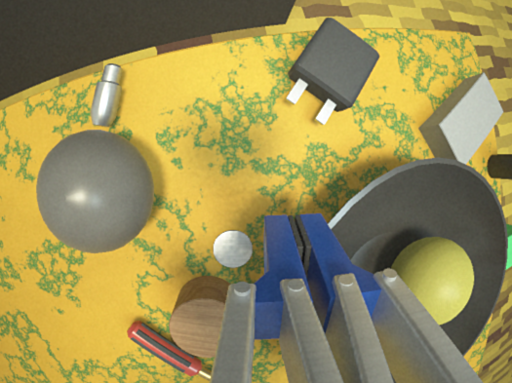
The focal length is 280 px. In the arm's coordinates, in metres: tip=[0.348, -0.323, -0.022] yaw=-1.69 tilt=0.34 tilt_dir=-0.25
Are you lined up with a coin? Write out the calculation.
Coin: at (232, 248)
Where the gripper would land: (271, 211)
Error right in the picture ≈ -0.026 m
Error up in the picture ≈ -0.023 m
Picture right, in the arm's axes = (cos(yaw), sin(yaw)) = (cos(-1.69), sin(-1.69)) = (-0.119, -0.993)
Picture up, in the arm's axes = (-sin(yaw), cos(yaw)) = (0.993, -0.119)
Move = error right × picture right + error up × picture up = -0.026 × (-0.119, -0.993) + (-0.023) × (0.993, -0.119) = (-0.020, 0.029) m
Goal = tip + move = (0.348, -0.323) + (-0.020, 0.029) = (0.328, -0.294) m
Distance to move = √((-0.020)² + 0.029²) = 0.035 m
Lined up (within 0.02 m)? 0.035 ≥ 0.02, so no
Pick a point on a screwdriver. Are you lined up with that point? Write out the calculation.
Screwdriver: at (169, 352)
Where the gripper would land: (271, 211)
Error right in the picture ≈ -0.073 m
Error up in the picture ≈ -0.098 m
Picture right, in the arm's axes = (cos(yaw), sin(yaw)) = (cos(-1.69), sin(-1.69)) = (-0.119, -0.993)
Picture up, in the arm's axes = (-sin(yaw), cos(yaw)) = (0.993, -0.119)
Move = error right × picture right + error up × picture up = -0.073 × (-0.119, -0.993) + (-0.098) × (0.993, -0.119) = (-0.089, 0.084) m
Goal = tip + move = (0.348, -0.323) + (-0.089, 0.084) = (0.259, -0.239) m
Distance to move = √((-0.089)² + 0.084²) = 0.122 m
Lined up (within 0.02 m)? 0.122 ≥ 0.02, so no
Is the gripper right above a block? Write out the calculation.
Block: at (462, 120)
Where the gripper would land: (271, 211)
Error right in the picture ≈ 0.142 m
Error up in the picture ≈ 0.060 m
Picture right, in the arm's axes = (cos(yaw), sin(yaw)) = (cos(-1.69), sin(-1.69)) = (-0.119, -0.993)
Picture up, in the arm's axes = (-sin(yaw), cos(yaw)) = (0.993, -0.119)
Move = error right × picture right + error up × picture up = 0.142 × (-0.119, -0.993) + 0.060 × (0.993, -0.119) = (0.043, -0.148) m
Goal = tip + move = (0.348, -0.323) + (0.043, -0.148) = (0.391, -0.471) m
Distance to move = √(0.043² + (-0.148)²) = 0.154 m
Lined up (within 0.02 m)? 0.154 ≥ 0.02, so no
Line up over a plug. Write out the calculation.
Plug: at (333, 68)
Where the gripper would land: (271, 211)
Error right in the picture ≈ 0.036 m
Error up in the picture ≈ 0.088 m
Picture right, in the arm's axes = (cos(yaw), sin(yaw)) = (cos(-1.69), sin(-1.69)) = (-0.119, -0.993)
Picture up, in the arm's axes = (-sin(yaw), cos(yaw)) = (0.993, -0.119)
Move = error right × picture right + error up × picture up = 0.036 × (-0.119, -0.993) + 0.088 × (0.993, -0.119) = (0.083, -0.046) m
Goal = tip + move = (0.348, -0.323) + (0.083, -0.046) = (0.431, -0.369) m
Distance to move = √(0.083² + (-0.046)²) = 0.095 m
Lined up to begin with (within 0.02 m)? 0.095 ≥ 0.02, so no
